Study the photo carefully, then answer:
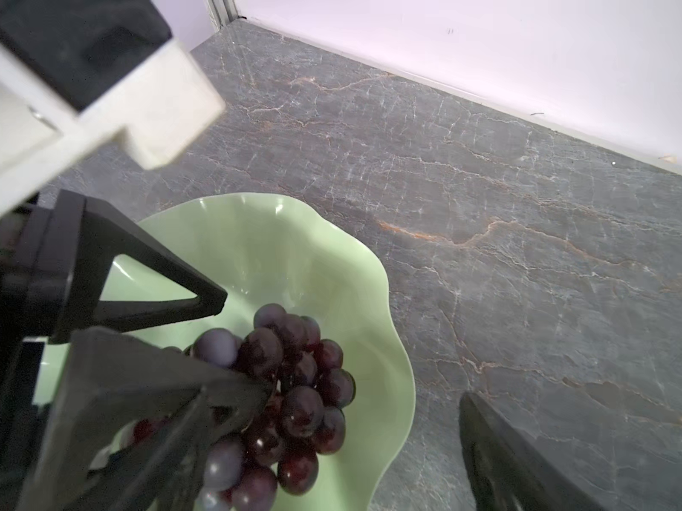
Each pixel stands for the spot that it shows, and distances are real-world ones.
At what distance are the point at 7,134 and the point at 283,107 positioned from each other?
321 millimetres

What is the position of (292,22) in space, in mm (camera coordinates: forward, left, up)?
(427, 75, 335)

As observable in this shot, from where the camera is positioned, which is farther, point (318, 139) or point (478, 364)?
point (318, 139)

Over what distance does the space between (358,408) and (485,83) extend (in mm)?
358

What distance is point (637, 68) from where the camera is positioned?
10.26 inches

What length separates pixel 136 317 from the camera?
150 mm

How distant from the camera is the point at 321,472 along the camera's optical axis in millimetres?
160

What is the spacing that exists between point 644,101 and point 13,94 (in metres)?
0.43

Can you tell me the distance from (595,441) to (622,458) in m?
0.01

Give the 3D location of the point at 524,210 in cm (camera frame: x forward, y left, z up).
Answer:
(26.4, -16.6, 3.9)

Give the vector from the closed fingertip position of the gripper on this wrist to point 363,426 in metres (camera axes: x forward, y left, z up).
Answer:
(0.062, -0.016, -0.038)

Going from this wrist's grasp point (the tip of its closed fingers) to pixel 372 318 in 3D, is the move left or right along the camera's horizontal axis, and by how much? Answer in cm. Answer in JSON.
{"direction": "right", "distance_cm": 2.2}

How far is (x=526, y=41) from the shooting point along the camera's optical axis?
0.29m

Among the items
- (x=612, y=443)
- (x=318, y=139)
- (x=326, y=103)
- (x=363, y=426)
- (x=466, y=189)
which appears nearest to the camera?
(x=363, y=426)

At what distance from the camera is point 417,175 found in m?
0.29

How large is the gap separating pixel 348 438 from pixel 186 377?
10.3 centimetres

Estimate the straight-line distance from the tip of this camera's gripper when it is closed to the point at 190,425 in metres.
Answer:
0.04

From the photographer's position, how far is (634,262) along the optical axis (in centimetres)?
23.6

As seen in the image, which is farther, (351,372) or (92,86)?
(351,372)

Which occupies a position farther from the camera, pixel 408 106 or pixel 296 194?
pixel 408 106

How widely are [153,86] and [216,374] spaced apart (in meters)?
0.09

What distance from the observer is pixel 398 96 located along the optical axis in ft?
1.13

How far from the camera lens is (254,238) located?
22.2cm

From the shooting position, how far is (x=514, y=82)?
12.62 inches

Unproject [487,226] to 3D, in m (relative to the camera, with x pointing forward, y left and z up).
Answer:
(0.259, -0.131, 0.025)

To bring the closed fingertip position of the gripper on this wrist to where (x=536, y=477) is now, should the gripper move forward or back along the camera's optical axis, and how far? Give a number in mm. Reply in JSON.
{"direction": "back", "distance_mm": 32}

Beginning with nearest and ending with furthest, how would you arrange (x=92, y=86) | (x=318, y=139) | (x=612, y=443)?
(x=92, y=86) → (x=612, y=443) → (x=318, y=139)
